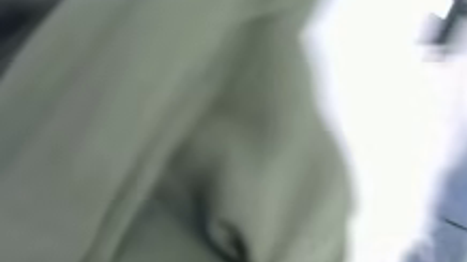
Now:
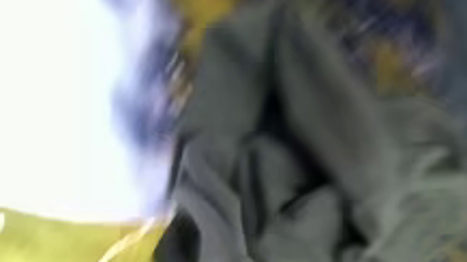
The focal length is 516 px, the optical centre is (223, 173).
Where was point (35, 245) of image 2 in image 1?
out of view
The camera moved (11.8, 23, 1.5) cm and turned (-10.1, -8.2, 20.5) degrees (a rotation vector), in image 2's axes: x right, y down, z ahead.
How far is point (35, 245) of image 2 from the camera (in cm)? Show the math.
Same point in image 1: out of view, so can't triangulate
Depth ≈ 27.6 cm
